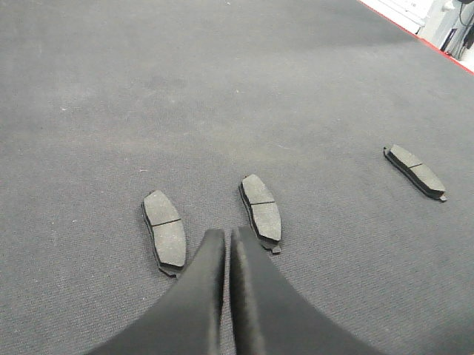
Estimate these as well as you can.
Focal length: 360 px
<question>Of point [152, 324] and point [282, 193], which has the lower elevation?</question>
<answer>point [282, 193]</answer>
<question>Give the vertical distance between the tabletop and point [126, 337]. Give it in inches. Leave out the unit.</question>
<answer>10.4</answer>
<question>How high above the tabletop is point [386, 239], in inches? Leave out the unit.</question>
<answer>0.0</answer>
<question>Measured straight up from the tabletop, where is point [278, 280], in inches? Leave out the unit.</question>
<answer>10.1</answer>
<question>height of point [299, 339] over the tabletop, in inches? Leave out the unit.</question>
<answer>10.7</answer>
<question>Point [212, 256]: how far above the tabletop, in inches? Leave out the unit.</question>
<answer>9.6</answer>
